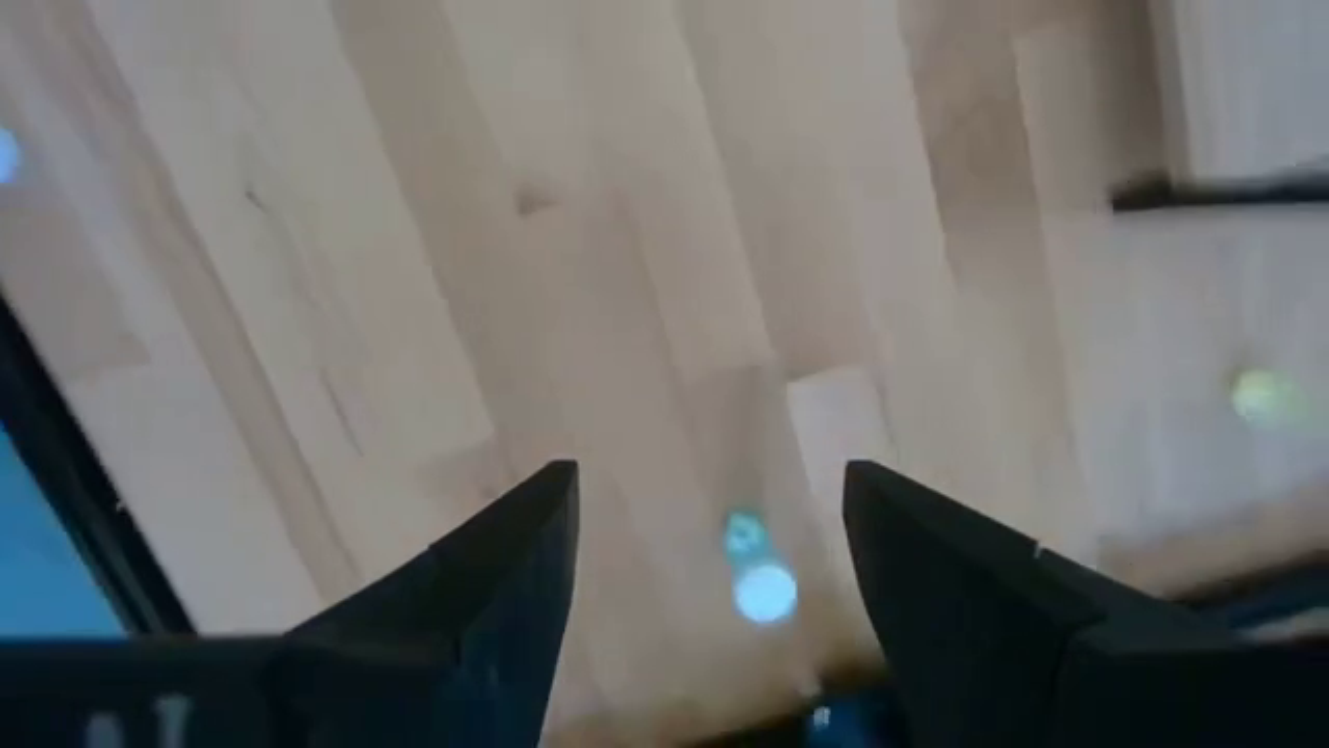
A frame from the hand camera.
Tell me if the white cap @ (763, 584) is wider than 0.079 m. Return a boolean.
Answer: false
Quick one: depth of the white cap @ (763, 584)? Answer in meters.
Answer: 0.360 m
